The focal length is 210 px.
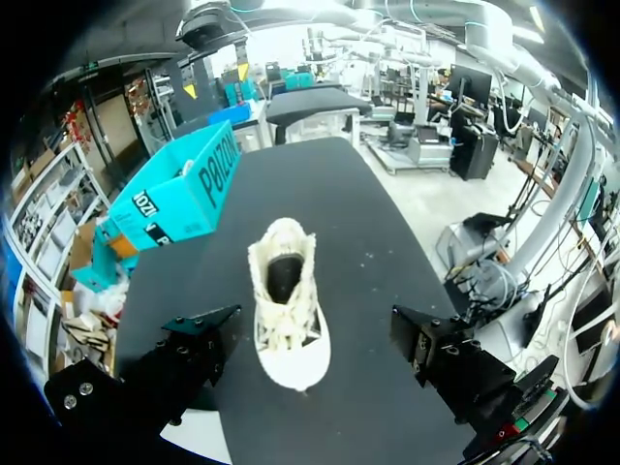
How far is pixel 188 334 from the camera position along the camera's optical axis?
0.060 meters

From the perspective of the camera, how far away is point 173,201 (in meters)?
0.343

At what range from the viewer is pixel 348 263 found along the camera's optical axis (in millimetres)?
342

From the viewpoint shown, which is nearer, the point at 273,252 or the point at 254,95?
the point at 273,252

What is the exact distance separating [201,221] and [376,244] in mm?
363

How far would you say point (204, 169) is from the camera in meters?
0.398

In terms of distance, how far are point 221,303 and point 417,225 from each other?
1.376 meters

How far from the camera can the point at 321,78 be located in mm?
2638

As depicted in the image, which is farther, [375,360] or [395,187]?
[395,187]

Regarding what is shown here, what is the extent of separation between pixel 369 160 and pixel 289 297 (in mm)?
2062

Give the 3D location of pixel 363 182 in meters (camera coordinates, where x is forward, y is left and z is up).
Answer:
(0.494, -0.121, 0.140)

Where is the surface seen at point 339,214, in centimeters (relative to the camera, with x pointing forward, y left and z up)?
(42.4, -4.9, 4.9)

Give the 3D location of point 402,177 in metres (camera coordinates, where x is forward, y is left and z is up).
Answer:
(1.749, -0.814, 0.568)

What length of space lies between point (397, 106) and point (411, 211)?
7.439 ft

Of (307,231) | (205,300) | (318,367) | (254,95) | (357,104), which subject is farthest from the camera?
(254,95)

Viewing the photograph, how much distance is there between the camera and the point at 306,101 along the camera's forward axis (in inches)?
53.52

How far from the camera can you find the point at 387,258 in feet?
1.117

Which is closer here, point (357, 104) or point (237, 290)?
point (237, 290)

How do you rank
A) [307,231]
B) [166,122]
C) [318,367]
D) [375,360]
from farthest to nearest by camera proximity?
[166,122] > [307,231] > [375,360] > [318,367]

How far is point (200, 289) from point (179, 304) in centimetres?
5.5

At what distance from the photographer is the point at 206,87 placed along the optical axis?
1.111 metres

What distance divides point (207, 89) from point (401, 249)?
1.744m

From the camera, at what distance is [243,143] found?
138.6 cm
